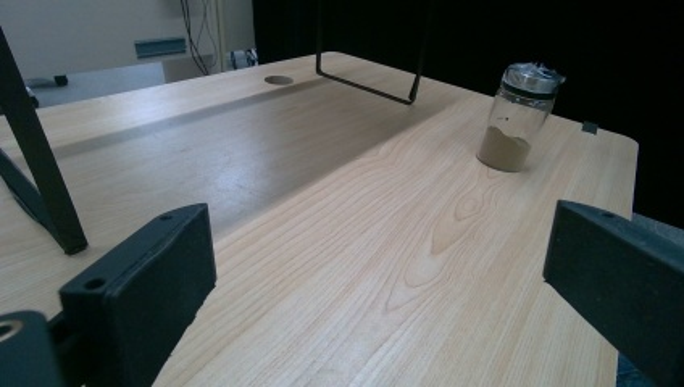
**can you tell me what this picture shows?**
a gripper's two dark fingers reach over a light wood-grain table with a partly filled clear jar and some thin black frames on it.

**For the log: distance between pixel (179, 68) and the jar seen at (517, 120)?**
about 203.2 centimeters

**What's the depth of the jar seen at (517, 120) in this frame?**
about 40.4 centimeters

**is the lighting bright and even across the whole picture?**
no, it's fairly dim, with a shadow across the left part and a very dark background.

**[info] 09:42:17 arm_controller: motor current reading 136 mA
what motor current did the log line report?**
136 mA

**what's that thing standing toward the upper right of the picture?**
a clear jar with a metallic lid

